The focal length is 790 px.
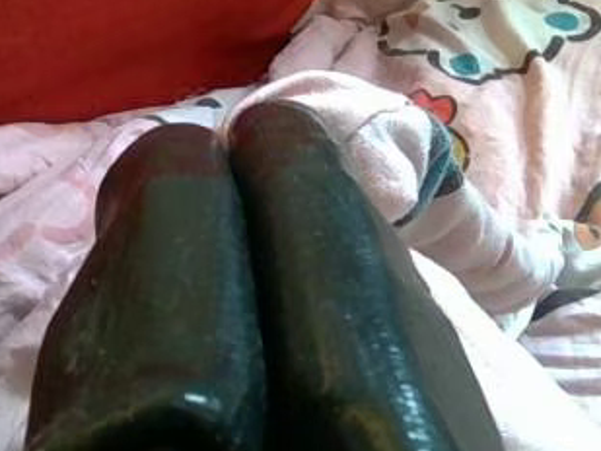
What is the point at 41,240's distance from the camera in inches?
18.03

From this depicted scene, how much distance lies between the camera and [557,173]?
0.55m

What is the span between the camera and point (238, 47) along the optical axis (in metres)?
0.69

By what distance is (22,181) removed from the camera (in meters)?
0.50

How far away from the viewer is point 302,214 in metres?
0.07

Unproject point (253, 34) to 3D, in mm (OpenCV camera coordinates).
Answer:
(-44, -175, 697)

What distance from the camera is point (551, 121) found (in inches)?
23.43

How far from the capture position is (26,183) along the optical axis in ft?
1.62

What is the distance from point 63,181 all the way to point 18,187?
30mm

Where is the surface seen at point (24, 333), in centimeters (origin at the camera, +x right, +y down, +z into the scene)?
(-15.5, 6.1, 42.2)

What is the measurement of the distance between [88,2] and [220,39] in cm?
17.9

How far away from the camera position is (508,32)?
68.3cm

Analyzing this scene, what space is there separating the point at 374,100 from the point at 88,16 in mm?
423

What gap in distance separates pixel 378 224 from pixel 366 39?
69.4 centimetres

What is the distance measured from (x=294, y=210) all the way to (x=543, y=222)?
475 mm

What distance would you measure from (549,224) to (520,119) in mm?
120

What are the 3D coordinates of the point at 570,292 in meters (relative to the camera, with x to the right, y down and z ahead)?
(0.150, 0.037, 0.465)

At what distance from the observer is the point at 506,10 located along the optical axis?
70.1 centimetres
